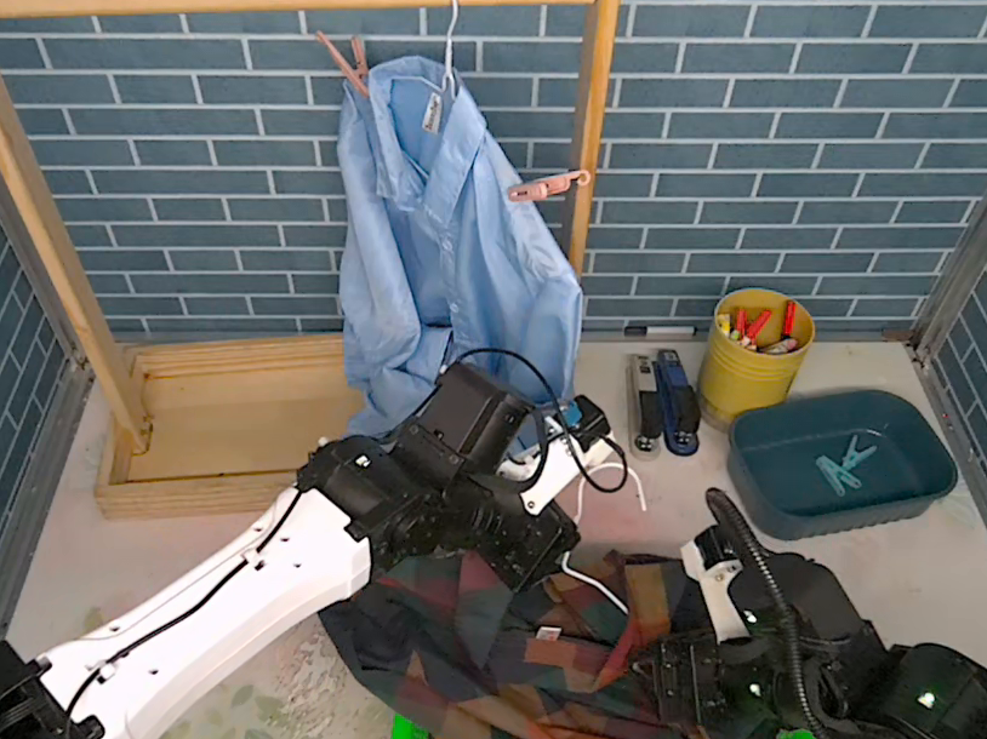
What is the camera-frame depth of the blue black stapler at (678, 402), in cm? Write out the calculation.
Opposite edges: (669, 349), (688, 455)
Real size ≈ 14.3 cm
Apparent size = sqrt((688 - 669)^2 + (455 - 349)^2) = 108 px
Focal length ≈ 890 px
Depth = focal length * real size / apparent size = 890 * 14.3 / 108 = 117.8 cm
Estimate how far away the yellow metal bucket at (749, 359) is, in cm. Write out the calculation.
Opposite edges: (720, 429), (778, 289)
Real size ≈ 18.1 cm
Apparent size = sqrt((778 - 720)^2 + (429 - 289)^2) = 152 px
Depth = focal length * real size / apparent size = 890 * 18.1 / 152 = 106.0 cm
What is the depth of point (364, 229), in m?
1.003
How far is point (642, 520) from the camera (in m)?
1.050
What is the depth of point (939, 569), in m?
1.020
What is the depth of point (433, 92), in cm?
80.5
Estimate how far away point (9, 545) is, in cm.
107.8
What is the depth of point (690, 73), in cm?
97.3
